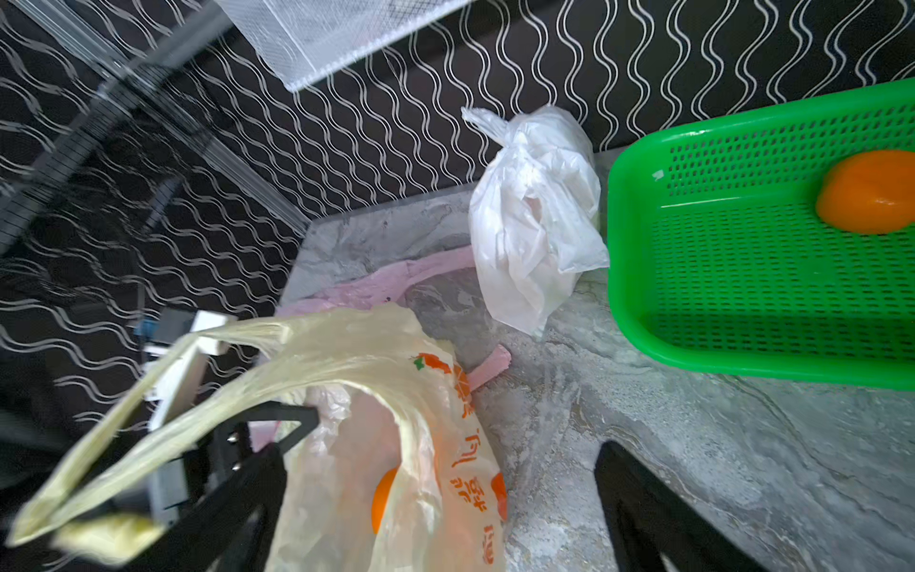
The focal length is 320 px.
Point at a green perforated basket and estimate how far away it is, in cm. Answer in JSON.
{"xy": [748, 291], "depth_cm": 35.8}
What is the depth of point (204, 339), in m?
0.24
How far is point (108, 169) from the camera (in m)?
0.55
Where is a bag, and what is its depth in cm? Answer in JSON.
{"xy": [535, 201], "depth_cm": 35.7}
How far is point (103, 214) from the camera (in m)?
0.54
